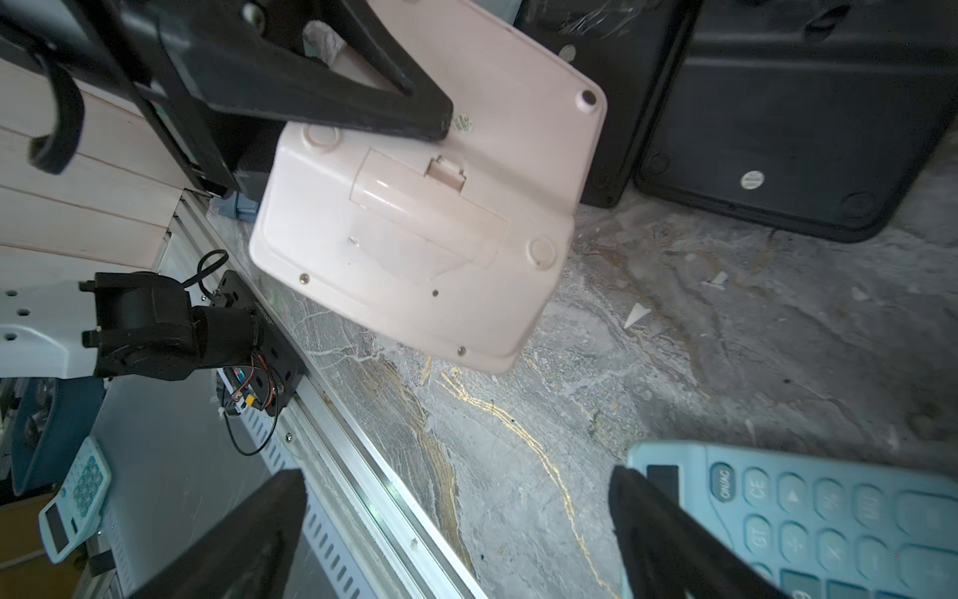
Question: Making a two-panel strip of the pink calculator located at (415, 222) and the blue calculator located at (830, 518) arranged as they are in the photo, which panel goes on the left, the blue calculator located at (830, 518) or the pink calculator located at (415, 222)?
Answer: the pink calculator

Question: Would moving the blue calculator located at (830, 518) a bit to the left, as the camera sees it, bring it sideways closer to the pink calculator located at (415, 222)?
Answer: yes

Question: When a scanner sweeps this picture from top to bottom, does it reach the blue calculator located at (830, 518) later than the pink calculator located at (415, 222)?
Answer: yes

